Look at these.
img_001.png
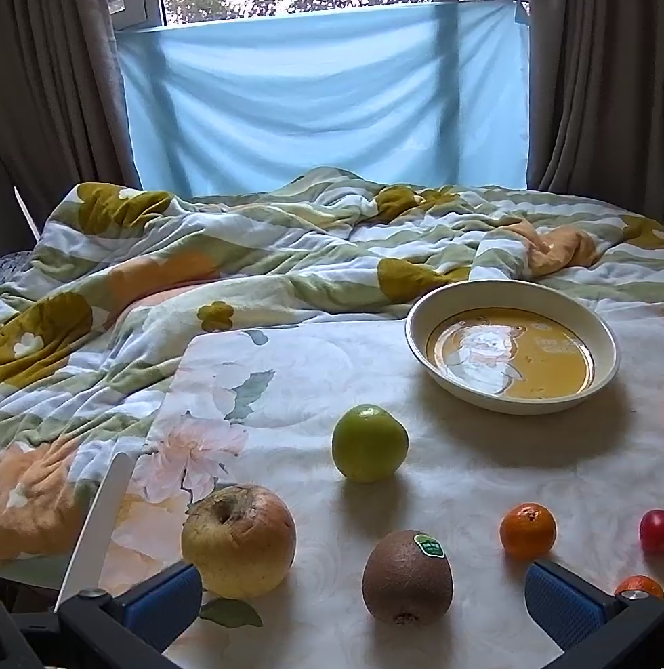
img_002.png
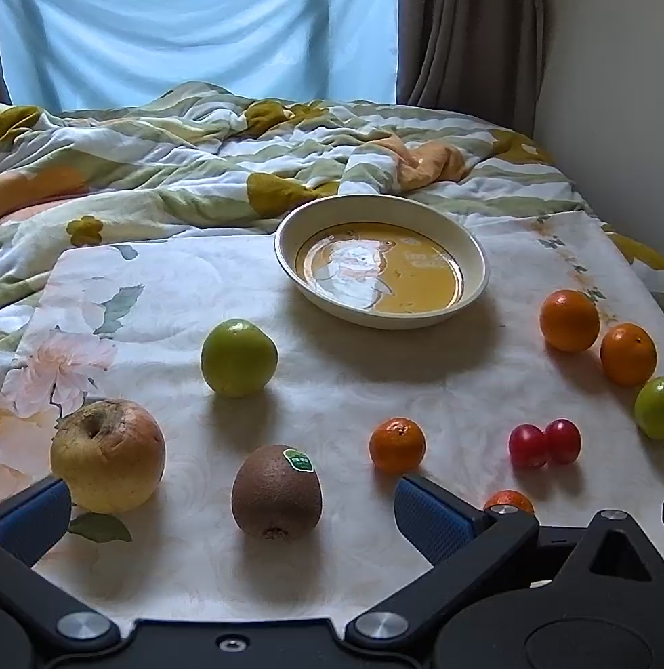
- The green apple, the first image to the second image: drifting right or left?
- left
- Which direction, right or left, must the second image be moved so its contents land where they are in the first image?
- right
